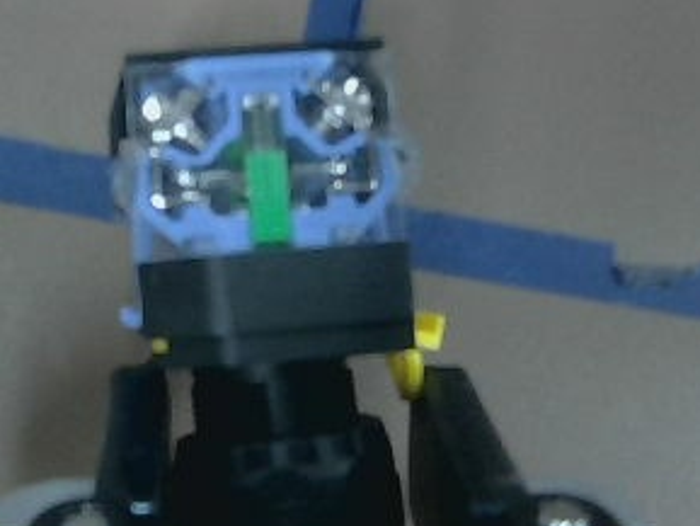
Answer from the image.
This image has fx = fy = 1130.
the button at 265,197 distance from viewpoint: 13.3 centimetres
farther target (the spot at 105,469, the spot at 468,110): The spot at 468,110
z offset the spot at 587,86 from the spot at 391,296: 4.4 centimetres
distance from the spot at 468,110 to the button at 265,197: 5.2 centimetres
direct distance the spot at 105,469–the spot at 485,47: 8.8 centimetres
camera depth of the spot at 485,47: 17.5 centimetres
